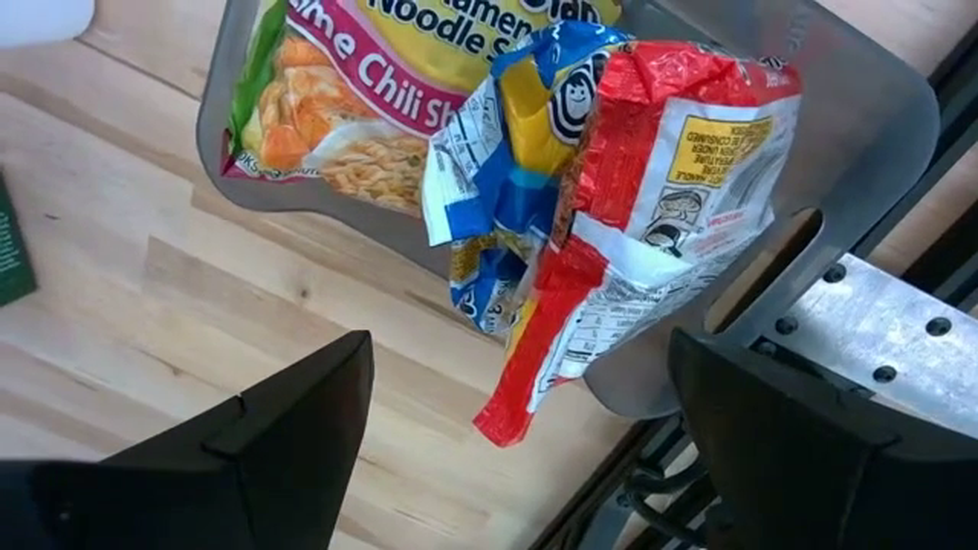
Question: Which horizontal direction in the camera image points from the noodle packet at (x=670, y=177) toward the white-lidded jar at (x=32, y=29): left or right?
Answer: left

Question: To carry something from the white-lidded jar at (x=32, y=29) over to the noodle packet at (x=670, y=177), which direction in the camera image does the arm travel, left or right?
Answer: right

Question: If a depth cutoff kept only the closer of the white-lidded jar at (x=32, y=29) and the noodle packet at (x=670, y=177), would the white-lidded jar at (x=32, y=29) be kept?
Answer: no

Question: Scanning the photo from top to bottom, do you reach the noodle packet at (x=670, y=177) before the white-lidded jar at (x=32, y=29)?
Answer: no

